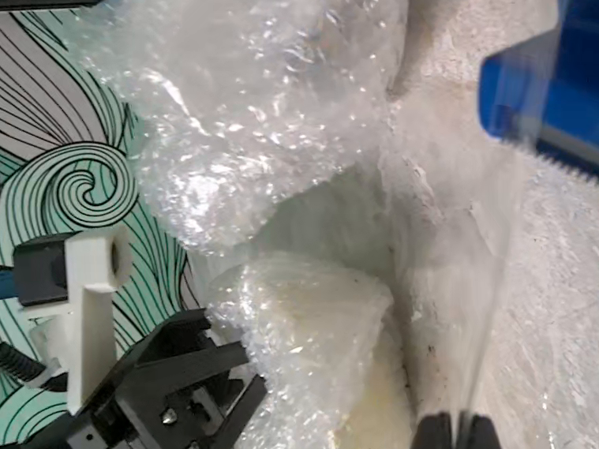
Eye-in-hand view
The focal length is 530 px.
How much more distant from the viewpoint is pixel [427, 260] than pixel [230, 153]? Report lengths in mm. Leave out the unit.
37
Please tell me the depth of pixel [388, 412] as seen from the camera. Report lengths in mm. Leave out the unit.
251
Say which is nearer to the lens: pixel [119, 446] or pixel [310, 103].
pixel [310, 103]
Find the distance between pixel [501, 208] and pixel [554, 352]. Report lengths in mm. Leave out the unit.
51
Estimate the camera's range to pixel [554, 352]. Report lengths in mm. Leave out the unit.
179
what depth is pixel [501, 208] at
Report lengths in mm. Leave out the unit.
185
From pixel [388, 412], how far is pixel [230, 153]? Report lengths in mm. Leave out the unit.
132
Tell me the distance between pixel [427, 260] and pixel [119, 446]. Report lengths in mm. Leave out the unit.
176
